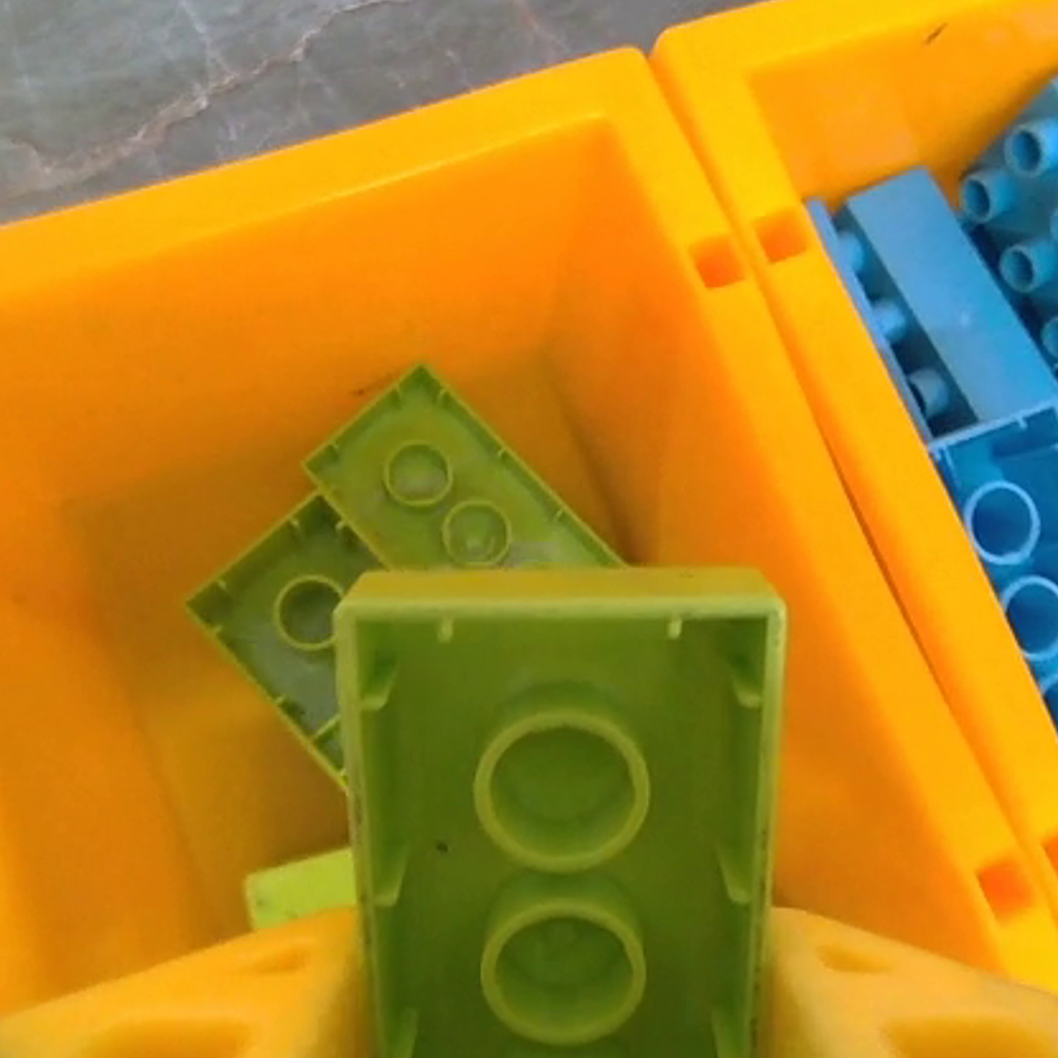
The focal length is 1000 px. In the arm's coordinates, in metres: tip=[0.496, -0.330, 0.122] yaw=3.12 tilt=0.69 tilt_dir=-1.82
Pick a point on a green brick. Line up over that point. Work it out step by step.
Green brick: at (563, 815)
Spot straight below the gripper: (562, 955)
Error right in the image ≈ -0.002 m
Error up in the image ≈ 0.013 m
Image right, in the arm's axes = (cos(yaw), sin(yaw)) = (cos(3.12), sin(3.12)) = (-1.000, 0.022)
Image up, in the arm's axes = (-sin(yaw), cos(yaw)) = (-0.022, -1.000)
Move = error right · image right + error up · image up = -0.002 · (-1.000, 0.022) + 0.013 · (-0.022, -1.000) = (0.002, -0.013) m
Goal = tip + move = (0.496, -0.330) + (0.002, -0.013) = (0.498, -0.343) m
Length of the move = √(0.002² + (-0.013)²) = 0.013 m
Lined up before moving (within 0.02 m)? 0.013 < 0.02, so yes
